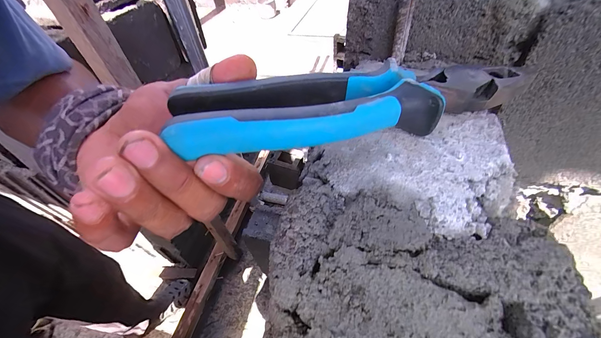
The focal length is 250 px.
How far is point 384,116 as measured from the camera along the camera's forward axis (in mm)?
136

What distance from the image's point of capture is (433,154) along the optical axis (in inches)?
5.54

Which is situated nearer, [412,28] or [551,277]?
[551,277]

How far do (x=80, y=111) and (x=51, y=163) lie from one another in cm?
4.3

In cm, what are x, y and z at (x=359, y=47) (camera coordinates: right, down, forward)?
(5.2, -10.8, 22.3)

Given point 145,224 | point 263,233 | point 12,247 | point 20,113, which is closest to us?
point 145,224

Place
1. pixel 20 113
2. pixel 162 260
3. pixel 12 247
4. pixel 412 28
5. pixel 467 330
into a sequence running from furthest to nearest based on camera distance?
pixel 162 260
pixel 12 247
pixel 20 113
pixel 412 28
pixel 467 330

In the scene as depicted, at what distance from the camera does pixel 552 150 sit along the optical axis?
0.253 metres

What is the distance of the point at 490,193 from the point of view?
0.414 feet

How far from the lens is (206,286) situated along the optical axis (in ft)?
3.261

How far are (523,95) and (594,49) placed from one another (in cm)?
4.8

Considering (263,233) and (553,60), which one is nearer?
(553,60)

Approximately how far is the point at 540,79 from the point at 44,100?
0.480 meters

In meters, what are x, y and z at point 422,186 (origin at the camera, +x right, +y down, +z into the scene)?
(0.061, 0.009, 0.126)

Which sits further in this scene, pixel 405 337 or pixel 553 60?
pixel 553 60

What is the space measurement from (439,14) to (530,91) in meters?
0.113

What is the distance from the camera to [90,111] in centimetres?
18.5

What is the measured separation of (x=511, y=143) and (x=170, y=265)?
1272 millimetres

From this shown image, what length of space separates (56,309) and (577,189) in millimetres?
865

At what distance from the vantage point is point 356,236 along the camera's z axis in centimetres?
11.2

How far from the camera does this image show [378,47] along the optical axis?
0.215 metres

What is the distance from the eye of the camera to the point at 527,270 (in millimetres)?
99

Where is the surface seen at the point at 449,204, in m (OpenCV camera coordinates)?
(0.070, 0.017, 0.119)
